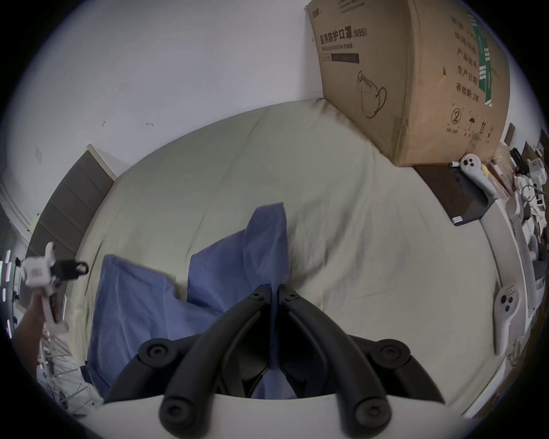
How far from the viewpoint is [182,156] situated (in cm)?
51.5

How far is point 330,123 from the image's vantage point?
0.422m

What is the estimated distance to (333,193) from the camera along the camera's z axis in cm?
25.8

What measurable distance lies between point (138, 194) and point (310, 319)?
2.140 feet

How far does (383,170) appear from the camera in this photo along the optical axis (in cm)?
26.9

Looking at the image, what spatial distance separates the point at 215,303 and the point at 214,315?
0.016 m

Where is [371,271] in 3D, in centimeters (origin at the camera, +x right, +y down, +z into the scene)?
(12.2, 6.5, 17.5)

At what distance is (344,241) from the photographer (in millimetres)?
207

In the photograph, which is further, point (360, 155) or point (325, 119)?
point (325, 119)

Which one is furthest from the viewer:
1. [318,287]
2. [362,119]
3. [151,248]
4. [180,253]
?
[362,119]

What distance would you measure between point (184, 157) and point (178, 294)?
0.483 meters

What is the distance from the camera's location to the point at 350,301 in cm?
16.2

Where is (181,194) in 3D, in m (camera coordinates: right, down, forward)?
(-0.229, -0.062, 0.358)

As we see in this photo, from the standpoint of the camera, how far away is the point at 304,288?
18.3 cm

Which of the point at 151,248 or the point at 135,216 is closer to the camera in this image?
the point at 151,248

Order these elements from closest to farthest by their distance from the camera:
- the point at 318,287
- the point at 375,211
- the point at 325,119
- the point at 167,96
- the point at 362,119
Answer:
the point at 318,287 < the point at 375,211 < the point at 362,119 < the point at 325,119 < the point at 167,96

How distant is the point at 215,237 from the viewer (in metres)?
0.257

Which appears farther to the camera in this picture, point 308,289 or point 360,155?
point 360,155

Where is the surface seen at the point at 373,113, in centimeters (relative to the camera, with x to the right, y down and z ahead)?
(24.0, -25.9, 29.3)

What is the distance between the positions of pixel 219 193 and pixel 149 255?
200 millimetres

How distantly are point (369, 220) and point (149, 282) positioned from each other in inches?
15.31

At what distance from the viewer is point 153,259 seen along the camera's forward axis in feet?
0.846

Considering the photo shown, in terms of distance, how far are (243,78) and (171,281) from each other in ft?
2.673
